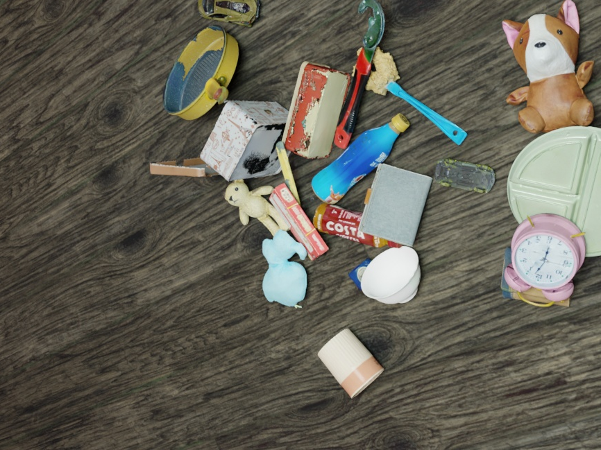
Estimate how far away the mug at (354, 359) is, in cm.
123.0
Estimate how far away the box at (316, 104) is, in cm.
117.9
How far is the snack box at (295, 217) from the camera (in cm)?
122.8
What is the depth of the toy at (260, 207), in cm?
127.7
